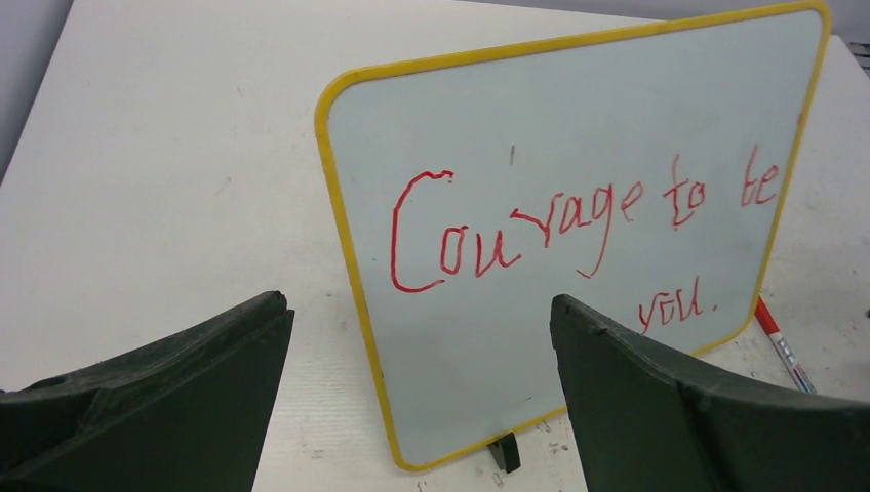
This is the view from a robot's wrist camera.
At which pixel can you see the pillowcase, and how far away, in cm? I can't see the pillowcase here.
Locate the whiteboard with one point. (575, 113)
